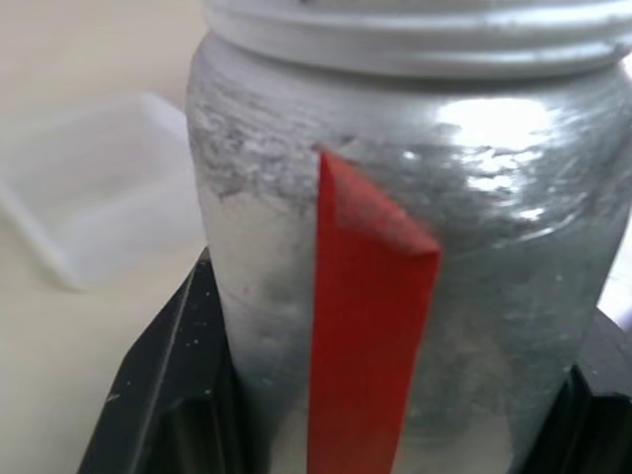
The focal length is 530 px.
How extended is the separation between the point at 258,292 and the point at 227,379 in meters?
0.01

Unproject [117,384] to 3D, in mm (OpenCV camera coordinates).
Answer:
(-23, 17, 61)

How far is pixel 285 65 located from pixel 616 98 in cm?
3.5

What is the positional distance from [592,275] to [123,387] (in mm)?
53

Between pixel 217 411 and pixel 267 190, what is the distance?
26 mm

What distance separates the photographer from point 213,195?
57 mm

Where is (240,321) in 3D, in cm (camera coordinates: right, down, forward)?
(-0.8, 0.9, 5.9)

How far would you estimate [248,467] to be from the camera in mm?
72

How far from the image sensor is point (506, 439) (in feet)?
0.20

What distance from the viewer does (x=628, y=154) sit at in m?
0.06

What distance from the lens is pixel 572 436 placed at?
6.3 cm

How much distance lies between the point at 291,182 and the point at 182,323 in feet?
0.09

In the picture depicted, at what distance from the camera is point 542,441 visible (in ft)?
0.22

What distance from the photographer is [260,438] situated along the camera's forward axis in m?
0.07

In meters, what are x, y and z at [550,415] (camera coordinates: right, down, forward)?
(0.028, 0.022, 0.064)

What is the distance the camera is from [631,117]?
5.7cm

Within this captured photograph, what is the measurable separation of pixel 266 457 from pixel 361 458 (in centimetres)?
1.4

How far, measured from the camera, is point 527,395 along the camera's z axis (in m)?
0.06
